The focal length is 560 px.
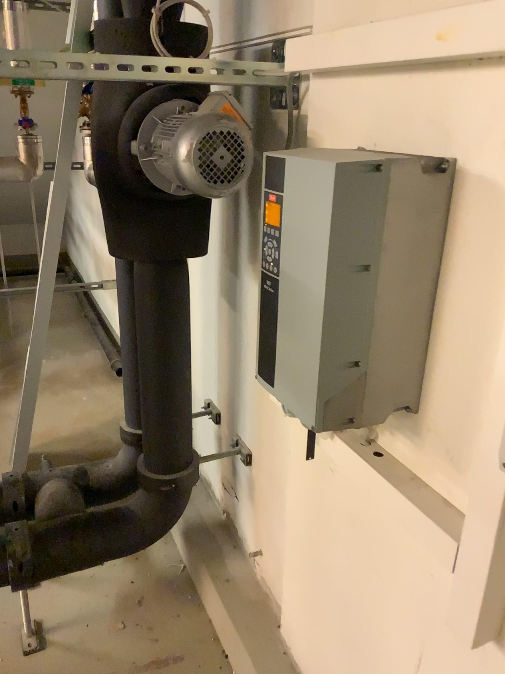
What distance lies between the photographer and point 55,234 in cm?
219

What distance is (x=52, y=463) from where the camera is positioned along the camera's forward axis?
260 cm

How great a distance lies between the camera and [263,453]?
1.70 metres

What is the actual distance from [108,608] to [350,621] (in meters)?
0.97

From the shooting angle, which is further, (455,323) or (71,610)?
(71,610)

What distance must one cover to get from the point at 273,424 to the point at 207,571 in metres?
0.71

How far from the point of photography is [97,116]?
1349mm

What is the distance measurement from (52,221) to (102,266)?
1.63 meters

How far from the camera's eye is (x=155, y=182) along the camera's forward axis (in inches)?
45.1

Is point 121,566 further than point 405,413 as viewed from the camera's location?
Yes

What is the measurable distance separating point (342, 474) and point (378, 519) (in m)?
0.13

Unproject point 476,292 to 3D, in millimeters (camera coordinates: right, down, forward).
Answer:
(322, -53, 803)

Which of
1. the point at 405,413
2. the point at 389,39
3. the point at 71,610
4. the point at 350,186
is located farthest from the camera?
the point at 71,610

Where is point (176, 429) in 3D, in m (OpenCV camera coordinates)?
(-0.22, 0.30, 1.67)

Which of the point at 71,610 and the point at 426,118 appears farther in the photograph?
the point at 71,610

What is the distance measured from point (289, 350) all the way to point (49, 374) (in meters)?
2.91

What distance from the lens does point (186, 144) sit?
104 centimetres

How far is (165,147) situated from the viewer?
1.07 meters

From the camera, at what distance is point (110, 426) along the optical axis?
9.66 ft

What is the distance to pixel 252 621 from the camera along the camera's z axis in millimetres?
1701

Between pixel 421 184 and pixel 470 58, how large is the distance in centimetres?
17

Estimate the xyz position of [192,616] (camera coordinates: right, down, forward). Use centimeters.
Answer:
(-20, 95, 186)

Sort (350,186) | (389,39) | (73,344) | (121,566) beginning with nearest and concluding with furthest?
(350,186) → (389,39) → (121,566) → (73,344)
